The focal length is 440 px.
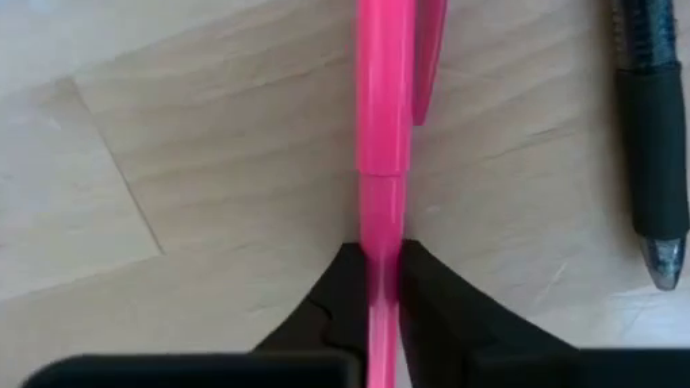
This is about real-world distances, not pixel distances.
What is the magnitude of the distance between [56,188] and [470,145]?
8.5 cm

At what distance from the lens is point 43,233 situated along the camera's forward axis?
9.4 centimetres

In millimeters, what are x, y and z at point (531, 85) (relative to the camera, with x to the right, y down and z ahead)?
(32, -19, 75)

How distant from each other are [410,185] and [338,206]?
0.01 metres

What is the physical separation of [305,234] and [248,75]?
34 mm

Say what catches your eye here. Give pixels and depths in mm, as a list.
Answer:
- clip (430, 26): 73 mm
- separate pink pen (383, 66): 75 mm
- black pen (650, 93): 72 mm

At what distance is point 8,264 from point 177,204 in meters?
0.04

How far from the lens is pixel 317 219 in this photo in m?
0.09

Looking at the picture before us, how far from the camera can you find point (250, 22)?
7.7 cm

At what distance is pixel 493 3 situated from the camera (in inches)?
2.78

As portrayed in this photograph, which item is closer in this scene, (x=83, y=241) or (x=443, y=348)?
(x=443, y=348)

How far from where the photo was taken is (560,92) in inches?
3.04

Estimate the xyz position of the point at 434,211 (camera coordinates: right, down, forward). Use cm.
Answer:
(1.8, 0.4, 9.0)

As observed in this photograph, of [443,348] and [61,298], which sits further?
[61,298]

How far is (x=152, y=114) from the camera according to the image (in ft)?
0.28

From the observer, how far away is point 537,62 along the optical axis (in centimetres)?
7.4

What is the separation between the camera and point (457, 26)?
2.85 inches
